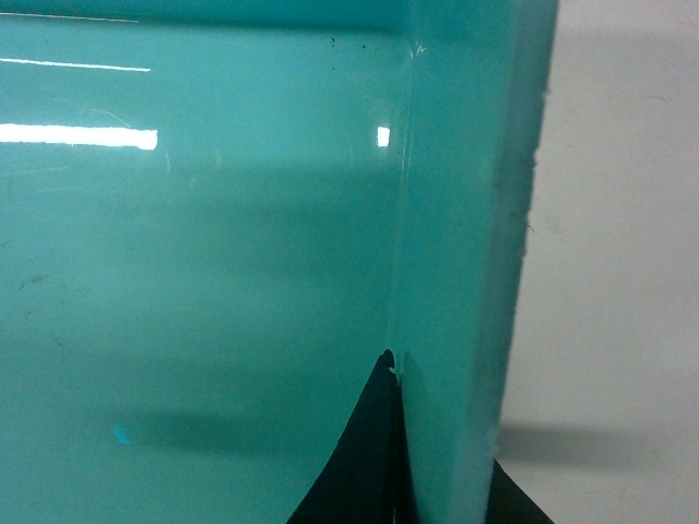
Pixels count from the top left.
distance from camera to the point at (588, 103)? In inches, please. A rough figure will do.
5
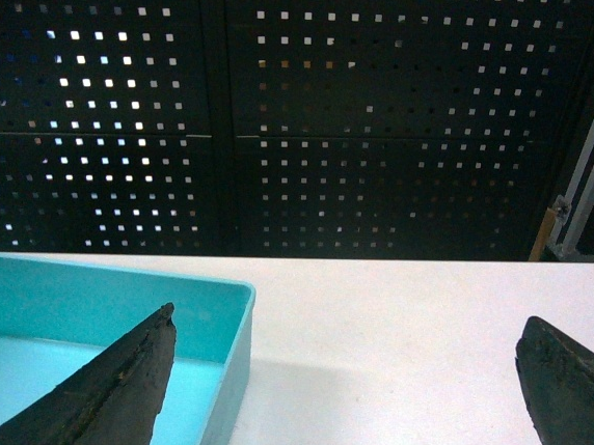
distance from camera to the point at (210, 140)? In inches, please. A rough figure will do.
29
